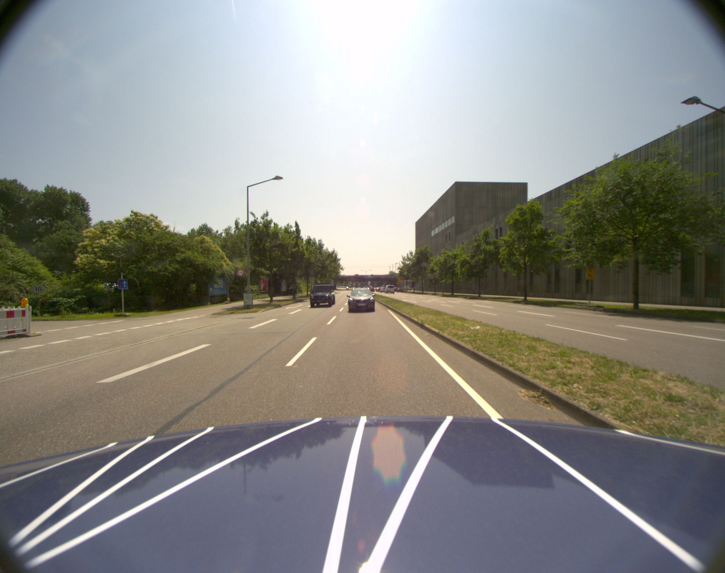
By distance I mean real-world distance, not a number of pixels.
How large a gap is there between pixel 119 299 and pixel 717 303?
43.6 m

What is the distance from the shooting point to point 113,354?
7.15 m

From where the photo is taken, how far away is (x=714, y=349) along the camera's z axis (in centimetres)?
660

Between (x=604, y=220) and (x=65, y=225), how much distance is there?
4217 inches

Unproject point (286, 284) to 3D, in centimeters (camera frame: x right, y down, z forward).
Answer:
(-1684, -100, 5563)

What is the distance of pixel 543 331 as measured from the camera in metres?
8.89

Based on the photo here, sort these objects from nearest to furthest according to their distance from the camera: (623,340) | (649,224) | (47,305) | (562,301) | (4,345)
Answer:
(623,340) < (4,345) < (649,224) < (47,305) < (562,301)

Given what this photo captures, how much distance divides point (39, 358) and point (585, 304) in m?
32.2

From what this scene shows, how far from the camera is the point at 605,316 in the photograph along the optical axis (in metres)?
14.6

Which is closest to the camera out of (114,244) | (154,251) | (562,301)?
(114,244)

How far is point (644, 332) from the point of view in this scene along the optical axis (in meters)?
9.13

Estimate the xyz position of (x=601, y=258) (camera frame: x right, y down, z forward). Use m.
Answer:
(15.95, -2.10, 17.07)

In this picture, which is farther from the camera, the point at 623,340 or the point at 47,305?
the point at 47,305

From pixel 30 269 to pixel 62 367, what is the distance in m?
30.2

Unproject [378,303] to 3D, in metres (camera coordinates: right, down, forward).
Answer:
(1.43, 1.35, 24.48)

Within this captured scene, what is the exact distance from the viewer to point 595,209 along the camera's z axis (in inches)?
679

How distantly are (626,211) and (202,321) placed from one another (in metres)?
26.0

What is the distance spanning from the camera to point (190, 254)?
2110 cm

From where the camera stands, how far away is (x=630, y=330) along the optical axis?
377 inches

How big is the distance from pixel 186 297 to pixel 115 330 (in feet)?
50.5

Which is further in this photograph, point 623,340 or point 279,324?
point 279,324

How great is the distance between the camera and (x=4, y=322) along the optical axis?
347 inches

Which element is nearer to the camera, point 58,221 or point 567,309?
point 567,309
